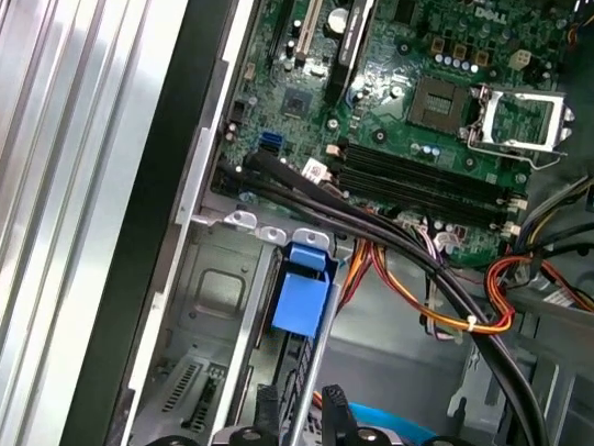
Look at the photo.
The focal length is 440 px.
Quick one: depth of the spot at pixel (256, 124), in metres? Roughly 0.344 metres.
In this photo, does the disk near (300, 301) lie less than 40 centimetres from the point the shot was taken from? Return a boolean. True
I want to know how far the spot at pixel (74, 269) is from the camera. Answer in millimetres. About 353 millimetres from the camera.
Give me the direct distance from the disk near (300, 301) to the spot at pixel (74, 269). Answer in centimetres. That's roughly 24.0 centimetres.
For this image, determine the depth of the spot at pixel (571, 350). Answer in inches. Roughly 10.2 inches from the viewpoint.
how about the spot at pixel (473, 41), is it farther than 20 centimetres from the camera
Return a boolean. True
